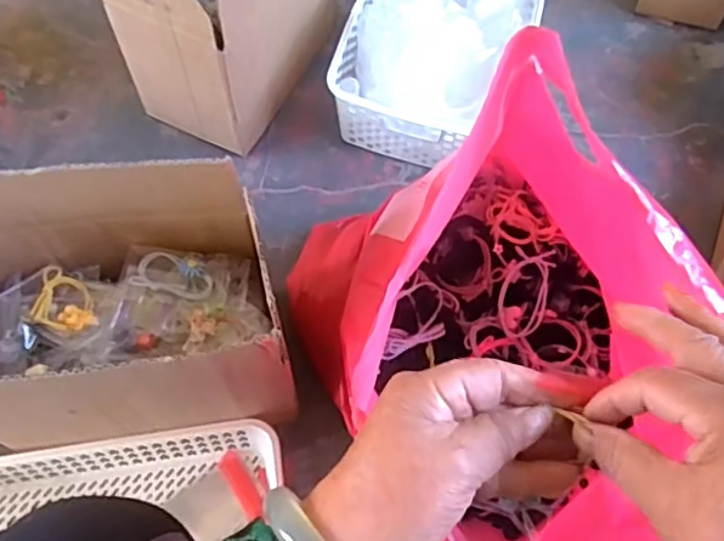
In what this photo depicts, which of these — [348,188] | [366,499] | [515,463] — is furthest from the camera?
[348,188]

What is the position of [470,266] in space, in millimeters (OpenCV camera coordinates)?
(94, -4, 582)

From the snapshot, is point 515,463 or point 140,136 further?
point 140,136

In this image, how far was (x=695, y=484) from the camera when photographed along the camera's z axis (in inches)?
9.79

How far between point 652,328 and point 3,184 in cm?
43.3

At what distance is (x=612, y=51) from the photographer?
853 millimetres

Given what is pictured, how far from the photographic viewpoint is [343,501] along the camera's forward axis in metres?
0.27

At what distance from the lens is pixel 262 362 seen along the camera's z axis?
461 mm

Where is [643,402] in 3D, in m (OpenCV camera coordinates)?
(0.118, 0.055, 0.279)

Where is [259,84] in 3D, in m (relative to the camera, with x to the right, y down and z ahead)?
(-0.106, -0.195, 0.716)

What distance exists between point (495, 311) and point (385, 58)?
0.30 m

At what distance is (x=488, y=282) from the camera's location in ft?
1.83

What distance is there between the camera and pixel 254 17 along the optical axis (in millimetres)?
634

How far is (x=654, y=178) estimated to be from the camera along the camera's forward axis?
74.4 cm

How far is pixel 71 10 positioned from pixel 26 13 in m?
0.05

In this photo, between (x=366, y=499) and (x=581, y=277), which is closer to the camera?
(x=366, y=499)

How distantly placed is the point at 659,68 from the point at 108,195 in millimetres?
686

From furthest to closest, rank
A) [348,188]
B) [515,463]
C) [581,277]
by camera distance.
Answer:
[348,188]
[581,277]
[515,463]

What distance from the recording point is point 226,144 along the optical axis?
2.414ft

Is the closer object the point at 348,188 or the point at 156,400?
the point at 156,400

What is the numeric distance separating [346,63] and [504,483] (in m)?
0.55

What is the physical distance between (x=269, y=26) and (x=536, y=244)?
34.1 centimetres

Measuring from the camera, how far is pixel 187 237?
55.9cm
